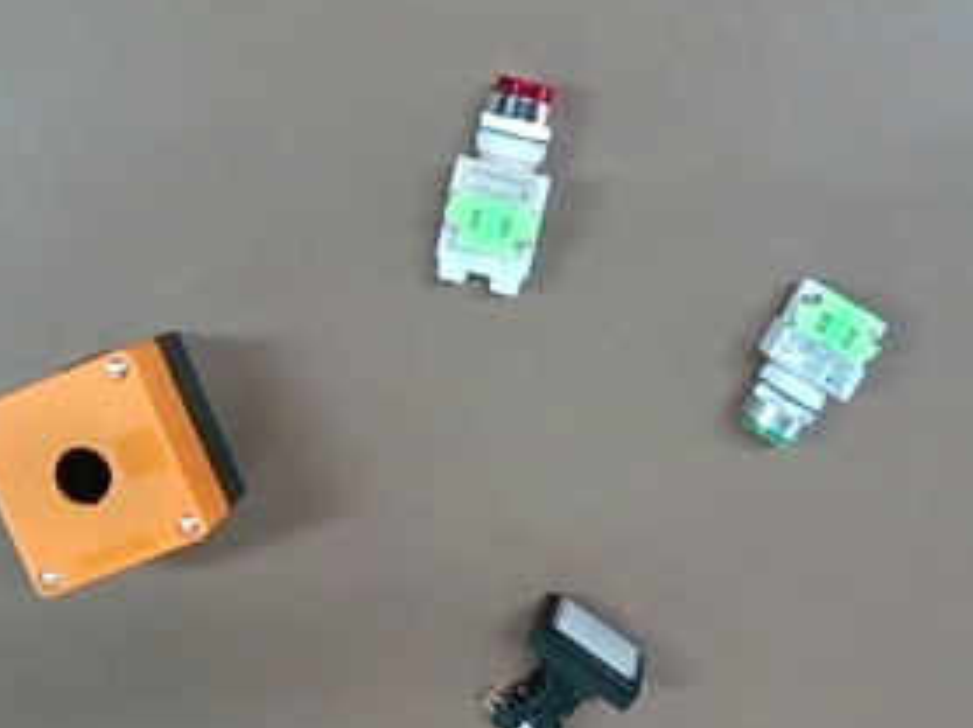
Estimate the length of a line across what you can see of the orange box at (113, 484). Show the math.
True size ~ 7.6 cm
Edges: (66, 371), (145, 559)
Apparent size = sqrt((145 - 66)**2 + (559 - 371)**2) = 204 px
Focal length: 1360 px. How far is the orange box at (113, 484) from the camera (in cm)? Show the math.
Distance from the camera = focal length * true size / apparent size = 1360 * 7.6 / 204 = 50.7 cm
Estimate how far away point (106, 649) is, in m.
0.584
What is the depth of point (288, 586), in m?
0.579
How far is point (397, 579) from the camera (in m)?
0.578
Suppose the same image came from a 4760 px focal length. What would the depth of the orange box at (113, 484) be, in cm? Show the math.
Distance from the camera = focal length * true size / apparent size = 4760 * 7.6 / 204 = 177.3 cm
